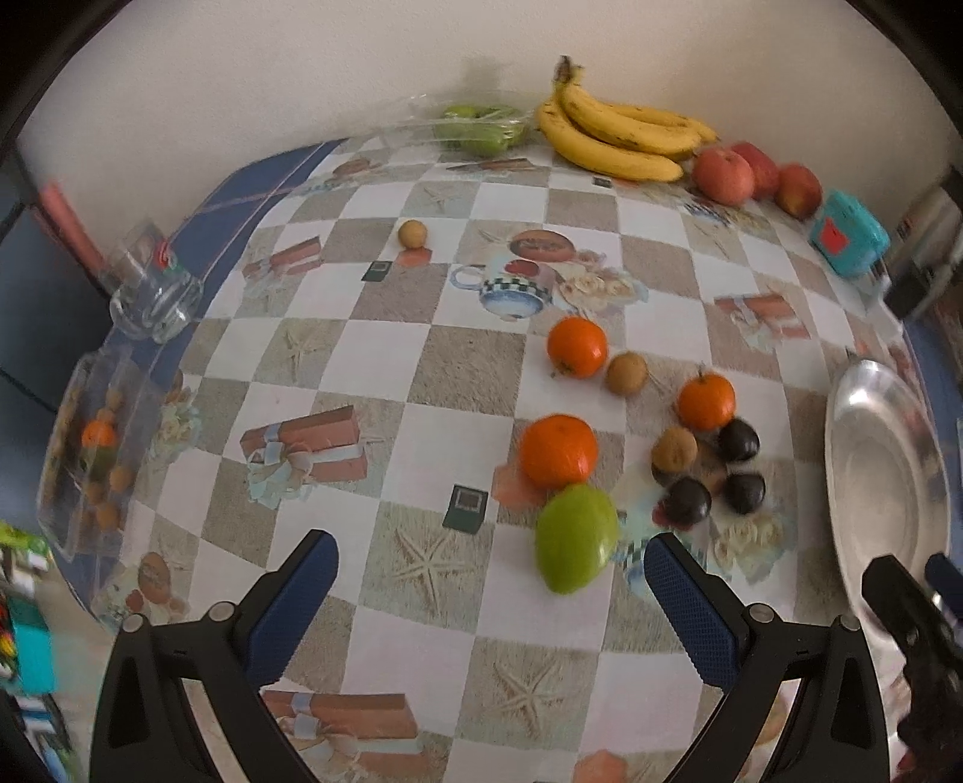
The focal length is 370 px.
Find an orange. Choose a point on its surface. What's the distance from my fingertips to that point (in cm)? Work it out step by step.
Where the fingertips would meet: at (486, 520), depth ≈ 13.1 cm
Orange: at (558, 450), depth ≈ 17.1 cm
Forward = object depth − fingertip depth = 17.1 − 13.1 = 4.0 cm
Right of the fingertips ≈ 3.4 cm
Down from the fingertips ≈ -2.2 cm
Straight-line distance = √(forward² + right² + down²) = √(4.0² + 3.4² + (-2.2)²) = 5.7 cm
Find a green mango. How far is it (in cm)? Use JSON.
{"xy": [576, 538], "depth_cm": 15.2}
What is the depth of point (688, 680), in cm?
14.3
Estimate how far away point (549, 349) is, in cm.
20.4
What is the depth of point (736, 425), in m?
0.179
